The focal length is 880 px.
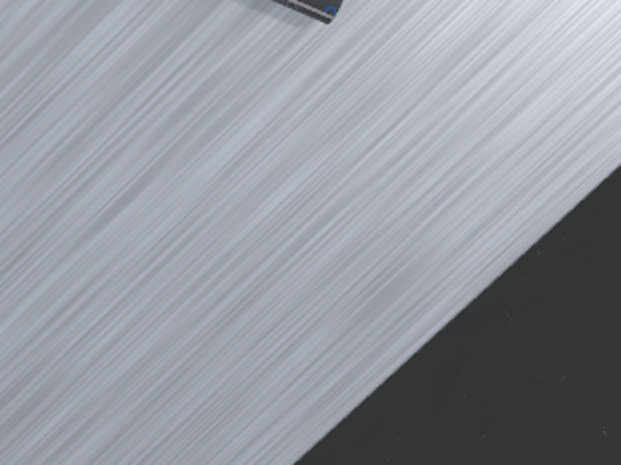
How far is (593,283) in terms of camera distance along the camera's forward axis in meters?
0.643

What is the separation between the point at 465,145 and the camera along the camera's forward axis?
304 millimetres

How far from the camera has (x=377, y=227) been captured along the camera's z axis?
310mm

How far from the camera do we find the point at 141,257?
0.990ft

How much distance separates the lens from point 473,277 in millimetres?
322

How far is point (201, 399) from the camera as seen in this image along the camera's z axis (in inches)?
12.72

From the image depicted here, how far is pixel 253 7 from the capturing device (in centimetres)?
27.9

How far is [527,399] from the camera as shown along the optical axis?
60.9 cm
